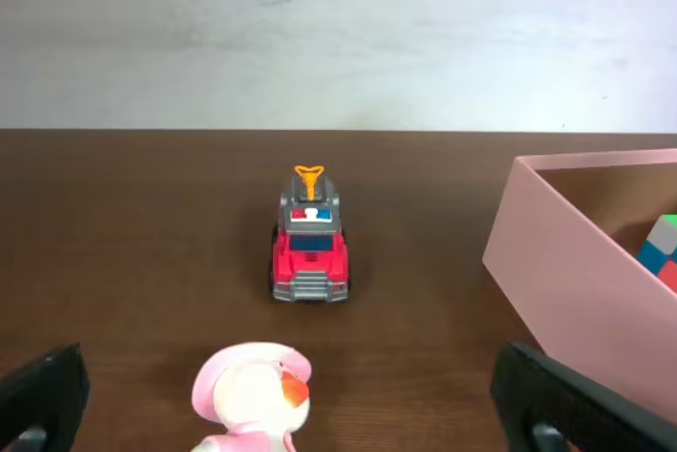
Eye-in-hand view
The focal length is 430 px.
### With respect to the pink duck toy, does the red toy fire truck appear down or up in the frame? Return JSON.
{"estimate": "up"}

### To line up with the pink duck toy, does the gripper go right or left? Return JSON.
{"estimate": "left"}

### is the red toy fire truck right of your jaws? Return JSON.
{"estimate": true}

